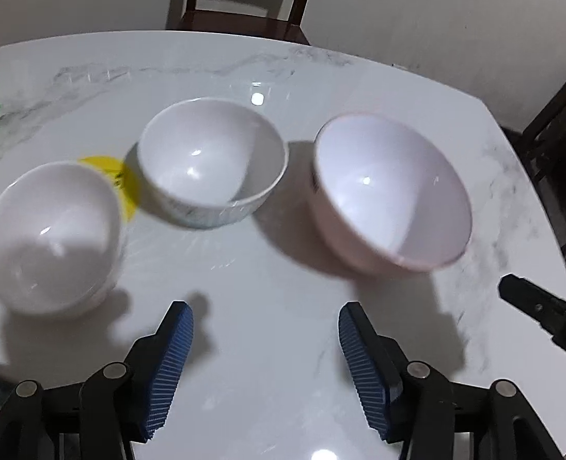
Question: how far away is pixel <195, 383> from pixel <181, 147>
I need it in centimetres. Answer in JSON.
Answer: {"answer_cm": 19.7}

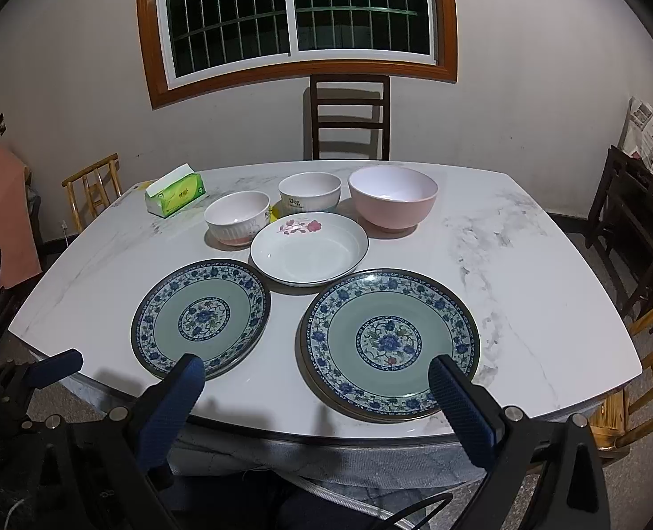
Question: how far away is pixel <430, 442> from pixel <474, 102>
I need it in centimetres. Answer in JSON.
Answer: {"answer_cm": 144.5}

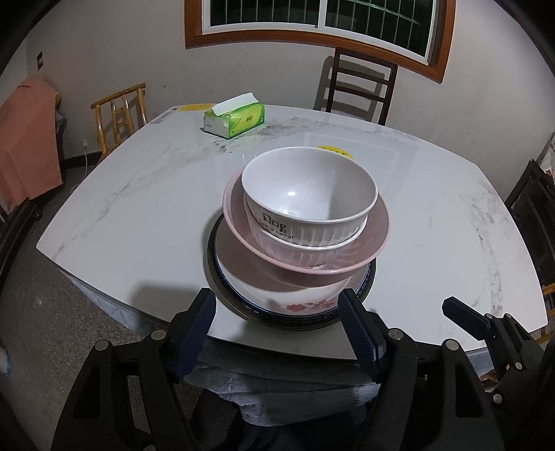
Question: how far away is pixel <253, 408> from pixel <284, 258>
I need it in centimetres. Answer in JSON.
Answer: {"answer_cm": 19.2}

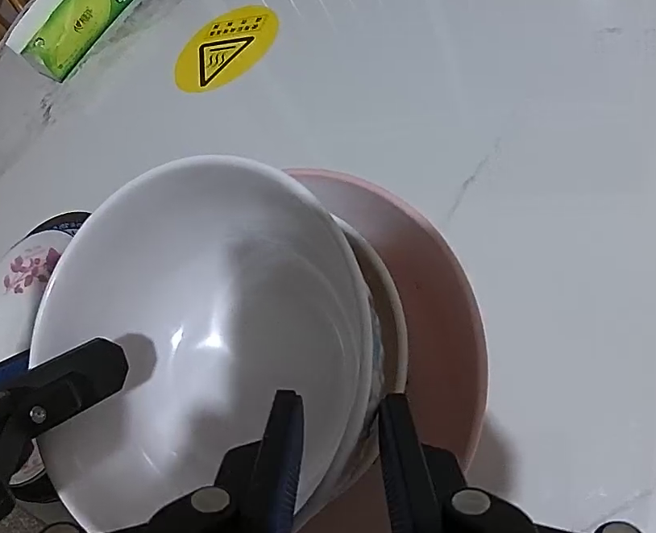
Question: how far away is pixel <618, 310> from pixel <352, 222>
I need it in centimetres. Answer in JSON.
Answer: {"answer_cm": 12.8}

